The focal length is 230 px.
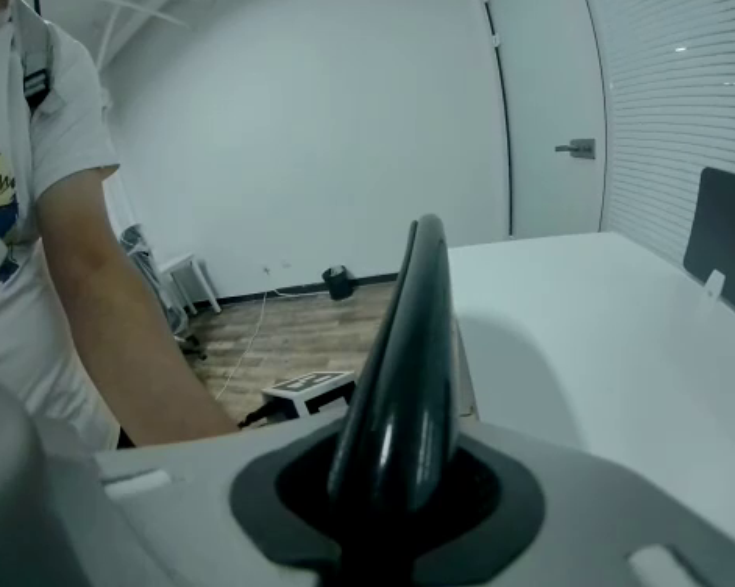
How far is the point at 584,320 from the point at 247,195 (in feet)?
7.60

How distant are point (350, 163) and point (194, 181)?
1558mm

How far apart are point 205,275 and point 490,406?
2953 millimetres

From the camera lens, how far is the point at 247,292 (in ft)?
7.95

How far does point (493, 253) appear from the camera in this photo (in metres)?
0.57

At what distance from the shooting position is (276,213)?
1931mm

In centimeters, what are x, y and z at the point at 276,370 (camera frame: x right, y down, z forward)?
(-60.3, 50.6, 148.3)

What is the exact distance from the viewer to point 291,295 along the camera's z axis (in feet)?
7.70

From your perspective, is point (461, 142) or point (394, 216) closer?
point (461, 142)

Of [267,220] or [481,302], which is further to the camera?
[267,220]

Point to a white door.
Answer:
(539, 66)

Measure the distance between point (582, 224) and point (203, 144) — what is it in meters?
2.75

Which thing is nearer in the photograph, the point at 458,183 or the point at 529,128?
the point at 529,128

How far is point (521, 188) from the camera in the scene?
1.20 m

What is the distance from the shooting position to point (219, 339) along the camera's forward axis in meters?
1.96

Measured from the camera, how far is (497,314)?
36.8 centimetres

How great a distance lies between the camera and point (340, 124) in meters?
1.48

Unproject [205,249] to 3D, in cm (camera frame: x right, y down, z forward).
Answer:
(-171.7, -46.0, 224.0)
